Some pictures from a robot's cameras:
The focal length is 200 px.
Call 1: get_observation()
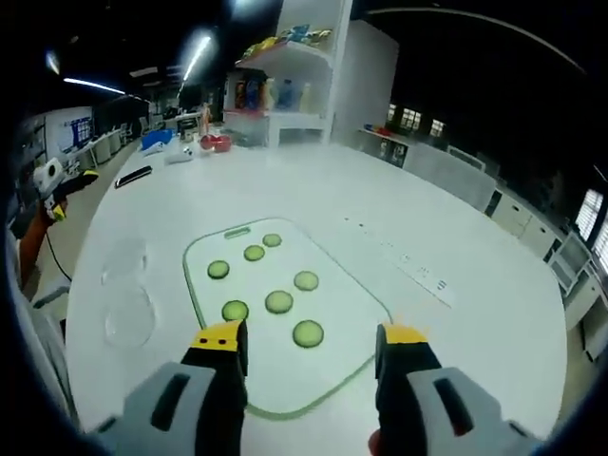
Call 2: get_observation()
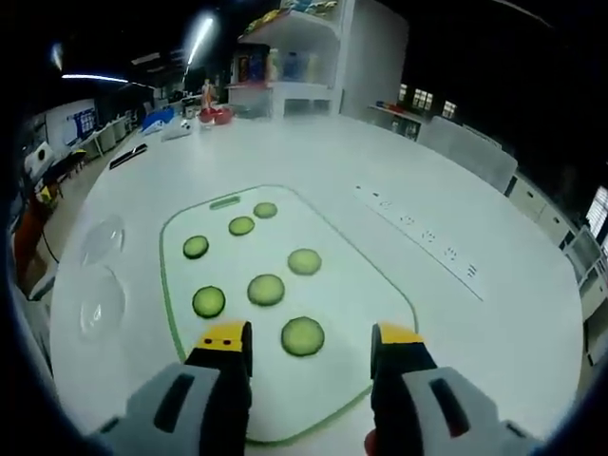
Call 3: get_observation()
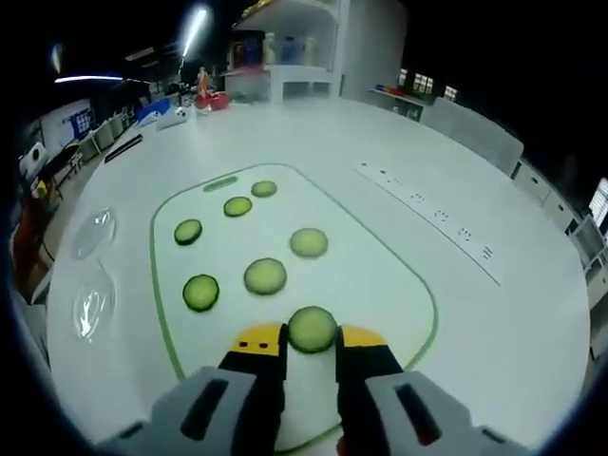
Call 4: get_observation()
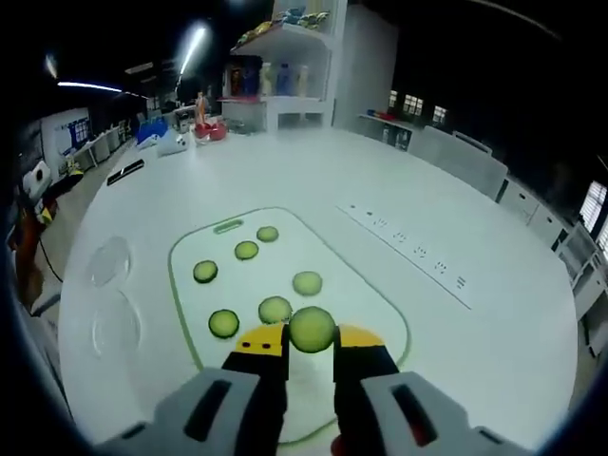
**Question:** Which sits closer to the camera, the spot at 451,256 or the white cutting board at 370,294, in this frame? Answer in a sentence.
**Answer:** Pretty sure it's the white cutting board at 370,294.

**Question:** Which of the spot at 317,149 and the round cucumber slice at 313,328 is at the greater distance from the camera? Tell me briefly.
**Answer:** The spot at 317,149.

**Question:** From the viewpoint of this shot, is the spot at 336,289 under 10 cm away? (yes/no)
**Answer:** no

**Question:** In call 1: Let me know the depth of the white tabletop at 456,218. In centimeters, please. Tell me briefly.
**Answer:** Looks like 50.9 cm.

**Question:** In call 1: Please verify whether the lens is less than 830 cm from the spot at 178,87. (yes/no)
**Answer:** yes

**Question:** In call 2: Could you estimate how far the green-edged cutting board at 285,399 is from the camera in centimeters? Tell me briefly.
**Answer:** Around 10.0 cm.

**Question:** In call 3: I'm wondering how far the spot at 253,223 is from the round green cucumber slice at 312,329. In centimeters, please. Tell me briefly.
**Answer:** Estimated: 11.4 cm.

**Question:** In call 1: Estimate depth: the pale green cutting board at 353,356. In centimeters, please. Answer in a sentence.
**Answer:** I'd estimate 17.6 cm.

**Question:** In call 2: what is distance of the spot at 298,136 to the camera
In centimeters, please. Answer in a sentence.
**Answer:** I'd estimate 54.3 cm.

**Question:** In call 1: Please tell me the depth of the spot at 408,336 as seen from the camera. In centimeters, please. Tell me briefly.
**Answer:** Close to 8.4 cm.

